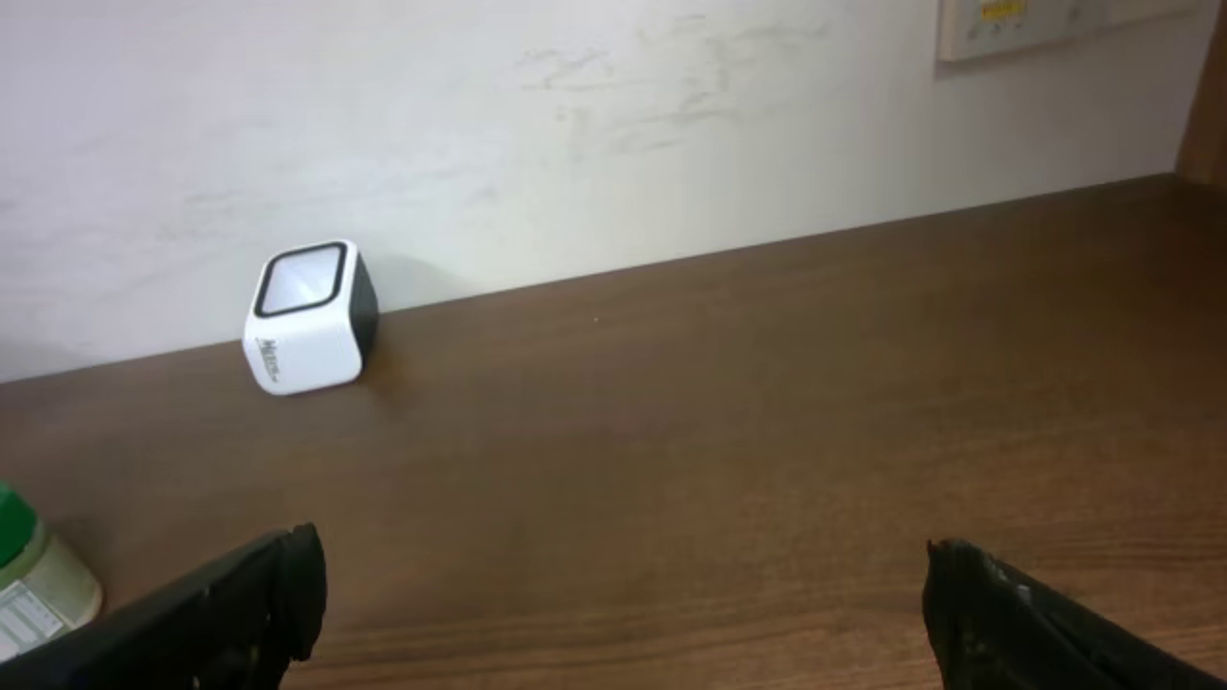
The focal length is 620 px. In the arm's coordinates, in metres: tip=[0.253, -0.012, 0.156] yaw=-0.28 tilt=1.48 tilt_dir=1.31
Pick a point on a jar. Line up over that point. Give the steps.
Jar: at (48, 585)
Where the gripper would land: below the image
Gap right in the image ≈ -0.312 m
Gap up in the image ≈ 0.142 m
Image right, in the arm's axes = (cos(yaw), sin(yaw)) = (cos(-0.28), sin(-0.28)) = (0.961, -0.276)
Image up, in the arm's axes = (-sin(yaw), cos(yaw)) = (0.276, 0.961)
Move = gap right × image right + gap up × image up = -0.312 × (0.961, -0.276) + 0.142 × (0.276, 0.961) = (-0.261, 0.223) m
New position = tip + move = (0.253, -0.012) + (-0.261, 0.223) = (-0.008, 0.211) m
Distance to move = √((-0.261)² + 0.223²) = 0.343 m
Lined up before the move (within 0.02 m)? 0.343 ≥ 0.02, so no
